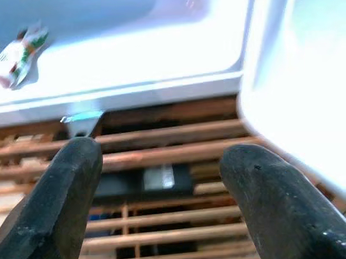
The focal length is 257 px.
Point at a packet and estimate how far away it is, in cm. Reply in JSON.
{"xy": [18, 53], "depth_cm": 31.1}
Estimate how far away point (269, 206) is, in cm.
7.2
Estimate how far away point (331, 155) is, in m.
0.119
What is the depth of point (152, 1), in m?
0.387
